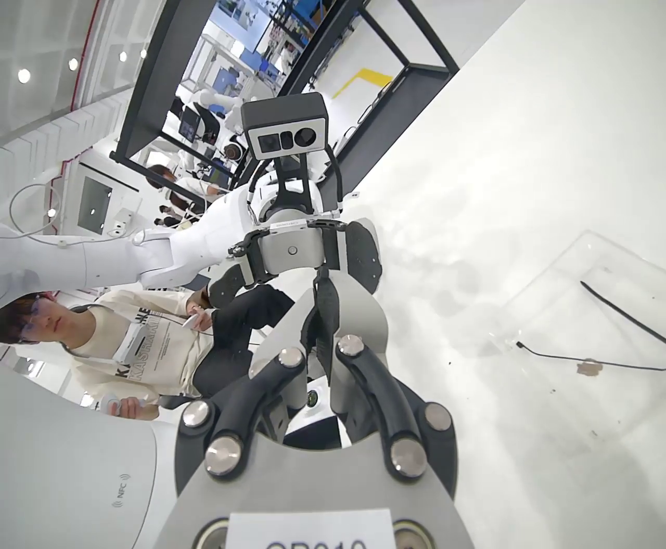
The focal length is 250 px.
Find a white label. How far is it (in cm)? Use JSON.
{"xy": [368, 528], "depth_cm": 4.8}
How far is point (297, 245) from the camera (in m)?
0.22
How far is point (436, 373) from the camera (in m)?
0.23
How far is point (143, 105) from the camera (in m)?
0.58
